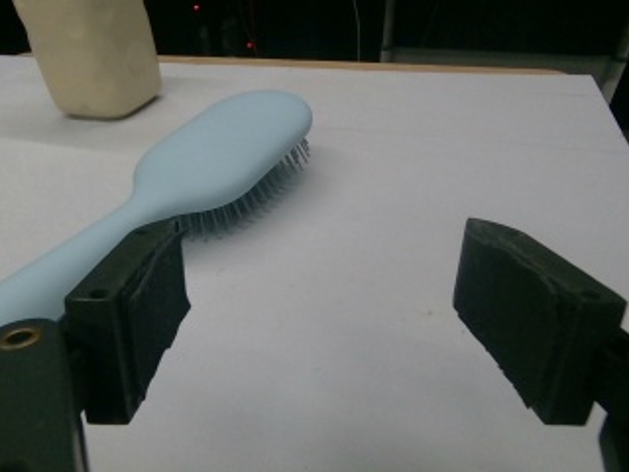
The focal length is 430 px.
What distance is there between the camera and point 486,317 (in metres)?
0.093

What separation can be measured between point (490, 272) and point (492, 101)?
1.041 ft

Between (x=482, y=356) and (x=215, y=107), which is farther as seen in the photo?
(x=215, y=107)

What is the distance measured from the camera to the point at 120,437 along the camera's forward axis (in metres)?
0.139

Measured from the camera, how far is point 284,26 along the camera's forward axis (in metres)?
1.650

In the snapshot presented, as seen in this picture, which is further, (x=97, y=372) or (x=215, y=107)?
(x=215, y=107)

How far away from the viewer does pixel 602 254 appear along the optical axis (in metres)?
0.212

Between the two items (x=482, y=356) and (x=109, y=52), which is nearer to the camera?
(x=482, y=356)

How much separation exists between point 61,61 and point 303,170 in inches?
8.86

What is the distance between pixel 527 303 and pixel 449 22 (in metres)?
1.586

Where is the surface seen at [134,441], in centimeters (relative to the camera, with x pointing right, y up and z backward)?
(-6.0, -6.9, -13.8)

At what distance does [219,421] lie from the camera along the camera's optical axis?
14.4 cm

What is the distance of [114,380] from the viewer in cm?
6.8

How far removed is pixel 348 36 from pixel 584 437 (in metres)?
1.608

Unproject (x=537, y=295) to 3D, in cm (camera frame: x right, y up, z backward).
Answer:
(3.9, -1.1, -7.8)

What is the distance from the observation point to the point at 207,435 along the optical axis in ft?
0.459

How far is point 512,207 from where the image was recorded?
9.58 inches

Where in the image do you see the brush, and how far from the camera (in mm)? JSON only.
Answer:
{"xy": [195, 172], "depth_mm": 206}
